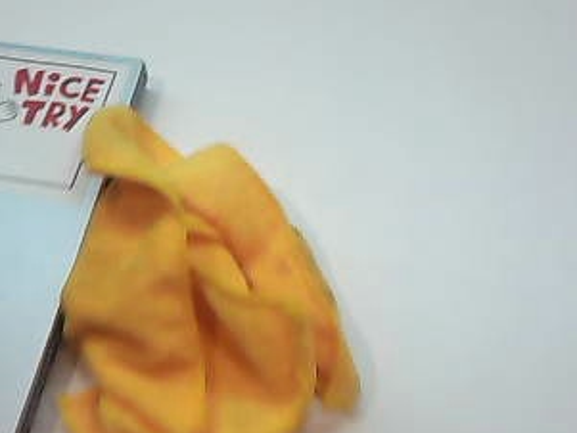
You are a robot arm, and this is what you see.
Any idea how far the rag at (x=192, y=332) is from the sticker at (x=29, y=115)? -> 0.162 m.
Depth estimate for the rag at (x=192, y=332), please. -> 0.358 m.
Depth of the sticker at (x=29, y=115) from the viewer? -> 0.444 m.
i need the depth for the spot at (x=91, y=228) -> 0.405 m.
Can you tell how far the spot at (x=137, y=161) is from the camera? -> 0.389 m.
